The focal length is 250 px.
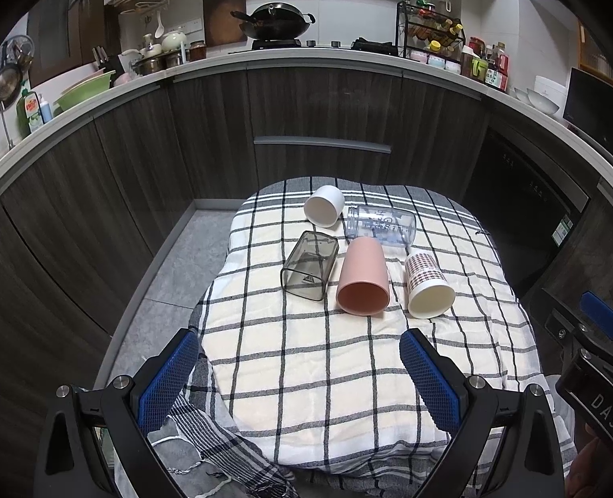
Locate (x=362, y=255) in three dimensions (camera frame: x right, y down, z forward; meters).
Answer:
(0.080, 0.009, 0.346)

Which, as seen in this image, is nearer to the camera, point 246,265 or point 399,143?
point 246,265

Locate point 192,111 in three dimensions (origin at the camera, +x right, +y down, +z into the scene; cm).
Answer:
(-50.3, -62.7, 89.3)

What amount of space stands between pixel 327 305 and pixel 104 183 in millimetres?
811

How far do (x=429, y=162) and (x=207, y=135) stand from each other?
1010 millimetres

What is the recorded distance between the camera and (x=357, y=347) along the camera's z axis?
310 millimetres

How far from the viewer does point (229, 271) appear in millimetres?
401

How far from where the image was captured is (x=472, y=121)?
30.08 inches

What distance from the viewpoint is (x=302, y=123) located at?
0.925 metres

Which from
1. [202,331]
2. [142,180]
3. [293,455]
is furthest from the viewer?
[142,180]

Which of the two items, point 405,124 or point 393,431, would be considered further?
point 405,124

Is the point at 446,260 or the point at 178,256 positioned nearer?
the point at 446,260

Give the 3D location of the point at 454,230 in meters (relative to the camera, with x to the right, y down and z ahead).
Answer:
(0.341, -0.047, 0.491)

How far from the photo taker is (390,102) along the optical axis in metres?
0.805

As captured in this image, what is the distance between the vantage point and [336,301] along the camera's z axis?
363mm

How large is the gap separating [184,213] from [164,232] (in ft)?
0.664

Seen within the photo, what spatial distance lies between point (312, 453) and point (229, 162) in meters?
1.151

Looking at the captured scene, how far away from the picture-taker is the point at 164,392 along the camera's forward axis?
6.6 cm

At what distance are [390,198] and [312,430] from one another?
1.685ft

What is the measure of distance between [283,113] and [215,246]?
0.687m

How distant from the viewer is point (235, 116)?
0.914m

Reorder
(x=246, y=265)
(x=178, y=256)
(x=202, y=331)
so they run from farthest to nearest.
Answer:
1. (x=178, y=256)
2. (x=246, y=265)
3. (x=202, y=331)

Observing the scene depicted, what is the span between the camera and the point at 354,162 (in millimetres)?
1023
